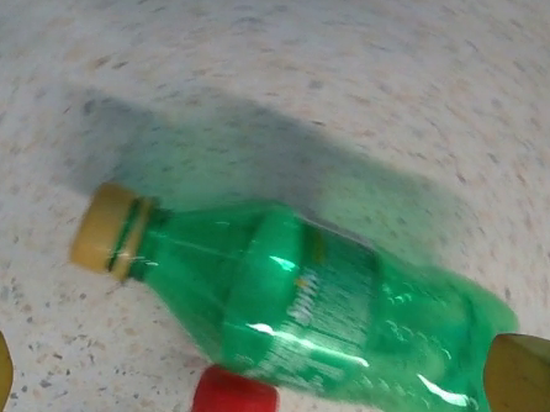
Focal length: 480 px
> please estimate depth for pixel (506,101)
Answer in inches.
9.2 inches
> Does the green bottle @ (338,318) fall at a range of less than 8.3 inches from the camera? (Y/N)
Y
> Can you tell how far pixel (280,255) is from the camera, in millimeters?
149 millimeters
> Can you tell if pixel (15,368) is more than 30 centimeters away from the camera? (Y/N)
N
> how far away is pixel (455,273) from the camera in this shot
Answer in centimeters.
23.3 centimeters
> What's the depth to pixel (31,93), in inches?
6.9 inches
